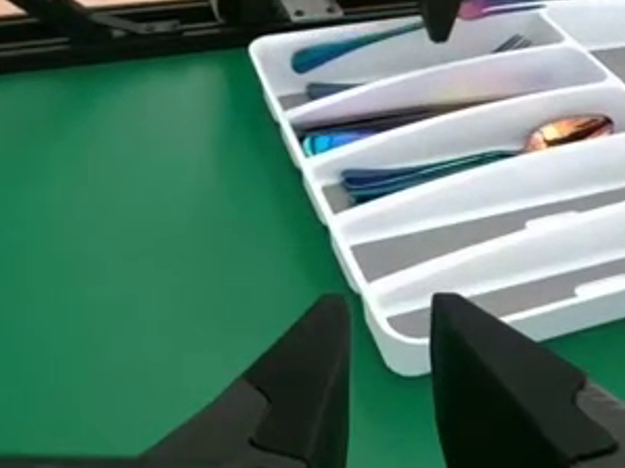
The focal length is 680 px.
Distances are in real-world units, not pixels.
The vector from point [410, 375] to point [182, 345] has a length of 12.4 centimeters.
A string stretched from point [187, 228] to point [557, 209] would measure 24.5 centimeters.
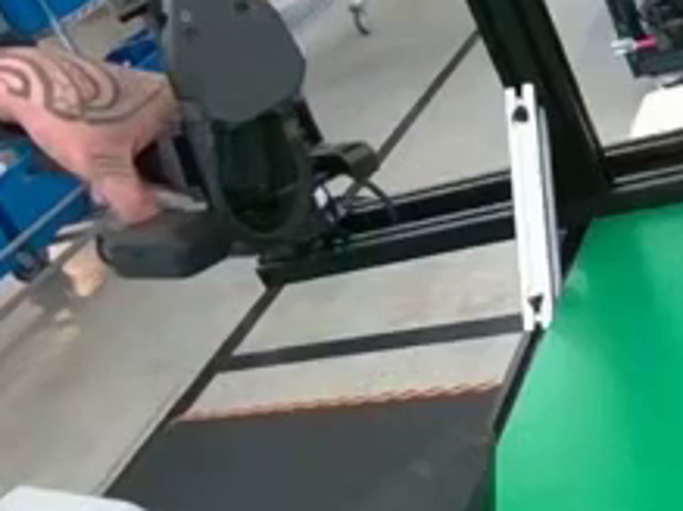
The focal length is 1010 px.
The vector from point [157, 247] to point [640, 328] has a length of 25.0 centimeters.
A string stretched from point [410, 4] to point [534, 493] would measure 455.7 centimeters.
